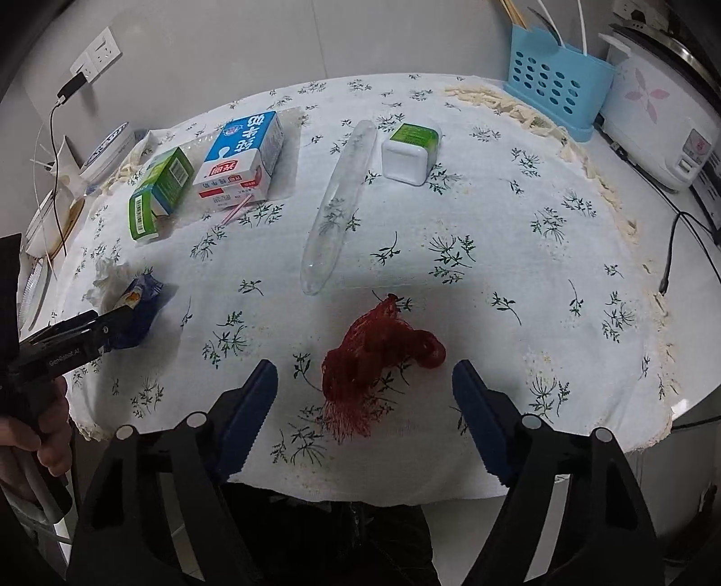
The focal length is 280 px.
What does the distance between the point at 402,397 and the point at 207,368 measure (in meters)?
0.144

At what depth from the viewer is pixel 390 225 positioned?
0.217 meters

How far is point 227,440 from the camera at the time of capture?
65mm

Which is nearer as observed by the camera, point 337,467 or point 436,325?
point 337,467

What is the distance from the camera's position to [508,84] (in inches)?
11.85

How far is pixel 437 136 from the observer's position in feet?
0.695

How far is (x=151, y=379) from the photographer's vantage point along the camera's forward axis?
180mm

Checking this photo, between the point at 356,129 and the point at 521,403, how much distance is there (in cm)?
31.7

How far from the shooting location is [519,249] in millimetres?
196

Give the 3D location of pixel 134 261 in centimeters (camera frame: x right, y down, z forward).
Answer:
(-27.7, -3.9, 24.2)

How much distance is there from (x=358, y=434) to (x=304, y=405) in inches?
1.55

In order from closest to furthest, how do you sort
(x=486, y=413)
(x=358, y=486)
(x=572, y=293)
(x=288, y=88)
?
(x=486, y=413)
(x=358, y=486)
(x=572, y=293)
(x=288, y=88)

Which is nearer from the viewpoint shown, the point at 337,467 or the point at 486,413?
the point at 486,413

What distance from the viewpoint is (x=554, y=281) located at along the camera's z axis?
182 mm

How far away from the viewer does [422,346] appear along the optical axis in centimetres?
15.8

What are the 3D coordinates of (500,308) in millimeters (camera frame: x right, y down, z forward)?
(93, 10, 179)

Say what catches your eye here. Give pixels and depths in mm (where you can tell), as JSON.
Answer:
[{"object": "red net bag", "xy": [374, 356]}, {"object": "white rice cooker", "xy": [663, 126]}, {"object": "long clear plastic tube", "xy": [338, 203]}, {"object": "blue holder", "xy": [557, 90], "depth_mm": 231}]

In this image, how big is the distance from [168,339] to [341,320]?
0.157 m
